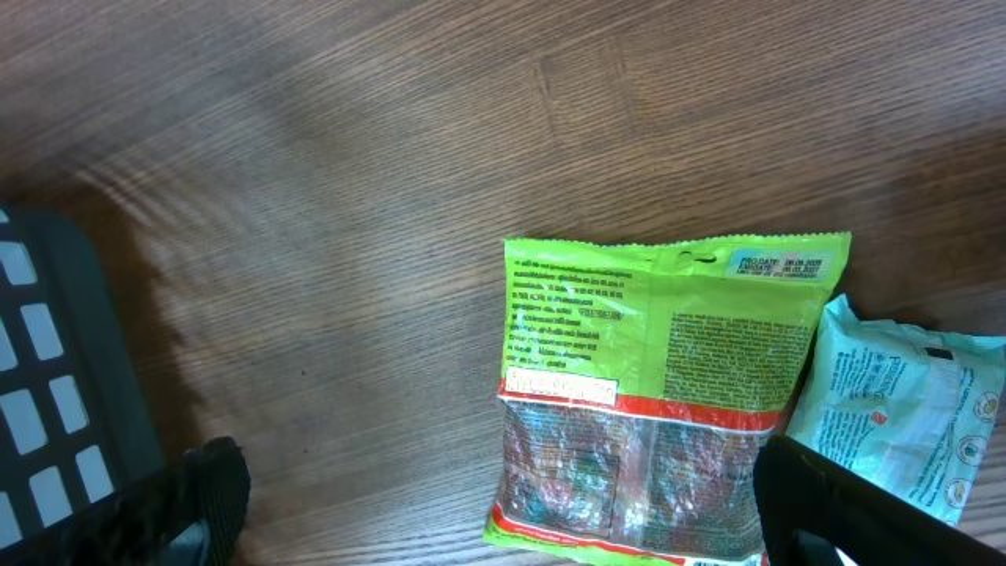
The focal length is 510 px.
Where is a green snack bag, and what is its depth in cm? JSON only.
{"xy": [657, 330], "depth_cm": 22.0}
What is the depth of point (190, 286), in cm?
28.1
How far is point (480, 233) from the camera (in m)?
0.255
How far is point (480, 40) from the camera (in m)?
0.243
